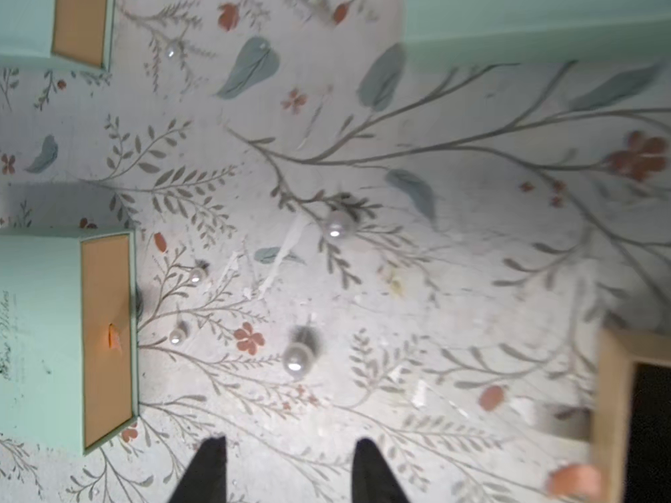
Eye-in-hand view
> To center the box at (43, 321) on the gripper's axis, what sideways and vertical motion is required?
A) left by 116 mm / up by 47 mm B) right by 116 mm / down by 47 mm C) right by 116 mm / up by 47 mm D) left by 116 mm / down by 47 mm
D) left by 116 mm / down by 47 mm
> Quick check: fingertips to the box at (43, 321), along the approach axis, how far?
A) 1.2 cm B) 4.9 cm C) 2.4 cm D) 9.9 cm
D) 9.9 cm
